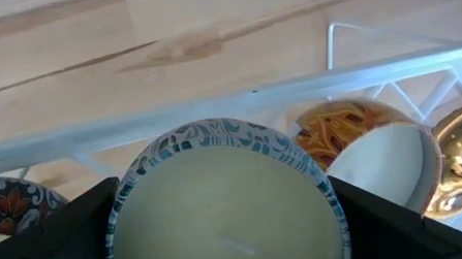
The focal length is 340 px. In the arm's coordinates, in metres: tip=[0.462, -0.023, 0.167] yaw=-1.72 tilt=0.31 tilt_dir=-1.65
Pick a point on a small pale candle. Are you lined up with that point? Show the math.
Small pale candle: pixel (227, 236)
Going straight down, the gripper lands at: (226, 197)
Offset right in the image ≈ -0.010 m
Offset up in the image ≈ 0.004 m
Image right, in the arm's axes = (cos(yaw), sin(yaw)) = (cos(-1.72), sin(-1.72)) = (-0.149, -0.989)
Image up, in the arm's axes = (-sin(yaw), cos(yaw)) = (0.989, -0.149)
Move = offset right × image right + offset up × image up = -0.010 × (-0.149, -0.989) + 0.004 × (0.989, -0.149) = (0.005, 0.009) m
New position = tip + move = (0.462, -0.023) + (0.005, 0.009) = (0.467, -0.014) m
Distance to move = √(0.005² + 0.009²) = 0.010 m
Lined up (within 0.02 m)? 0.010 < 0.02, so yes
